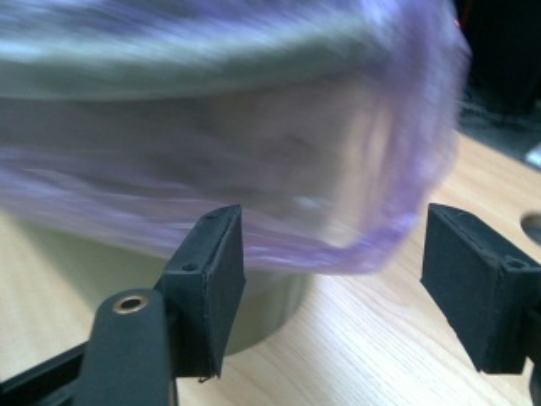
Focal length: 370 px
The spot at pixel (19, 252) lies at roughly 0.293m from the camera.
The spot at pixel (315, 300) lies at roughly 0.262m from the camera.
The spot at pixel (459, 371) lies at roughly 0.223m from the camera.
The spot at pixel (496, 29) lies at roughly 1.535m from the camera.
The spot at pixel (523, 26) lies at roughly 1.386m from the camera.
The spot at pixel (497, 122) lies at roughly 1.660m from the camera.
